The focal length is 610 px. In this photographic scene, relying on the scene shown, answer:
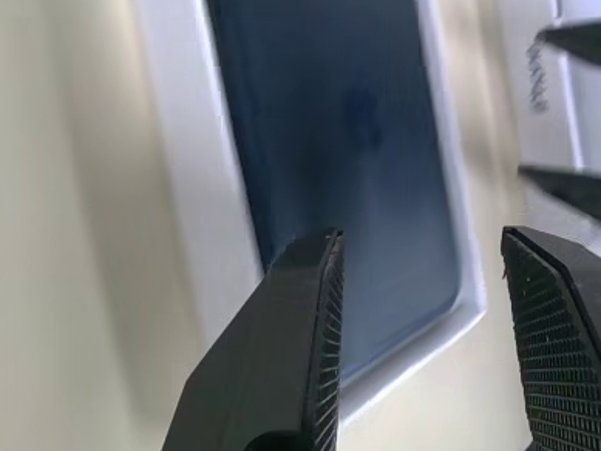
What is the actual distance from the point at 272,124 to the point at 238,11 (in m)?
0.024

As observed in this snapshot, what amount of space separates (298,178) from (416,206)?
53 millimetres

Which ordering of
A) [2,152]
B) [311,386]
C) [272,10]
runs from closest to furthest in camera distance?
[311,386] → [2,152] → [272,10]

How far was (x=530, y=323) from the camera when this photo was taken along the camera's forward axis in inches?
3.33

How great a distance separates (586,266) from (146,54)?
3.67 inches

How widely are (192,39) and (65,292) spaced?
0.051 metres

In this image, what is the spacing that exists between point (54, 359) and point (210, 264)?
0.033m

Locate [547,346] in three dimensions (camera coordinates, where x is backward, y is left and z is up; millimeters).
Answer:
(-76, -32, -16)

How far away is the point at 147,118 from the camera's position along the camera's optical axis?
12.6cm

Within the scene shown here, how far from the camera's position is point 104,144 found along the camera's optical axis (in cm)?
11.9

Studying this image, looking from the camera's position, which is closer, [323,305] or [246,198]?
[323,305]

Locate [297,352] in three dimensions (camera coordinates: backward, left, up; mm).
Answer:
(-65, 0, -13)

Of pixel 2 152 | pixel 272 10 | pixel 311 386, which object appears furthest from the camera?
pixel 272 10

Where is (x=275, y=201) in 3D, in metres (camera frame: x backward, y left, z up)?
(-0.125, 0.005, 0.005)

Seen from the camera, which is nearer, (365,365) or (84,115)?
(84,115)

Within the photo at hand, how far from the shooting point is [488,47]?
24.7 cm

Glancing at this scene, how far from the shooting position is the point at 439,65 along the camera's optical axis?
0.608ft

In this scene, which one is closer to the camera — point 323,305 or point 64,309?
point 323,305

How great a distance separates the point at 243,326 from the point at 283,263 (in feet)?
0.041

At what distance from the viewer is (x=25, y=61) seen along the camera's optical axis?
10.9cm

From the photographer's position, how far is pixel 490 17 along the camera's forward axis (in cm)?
25.0

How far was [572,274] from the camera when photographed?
0.073 meters

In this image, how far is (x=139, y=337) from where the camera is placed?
0.406 feet
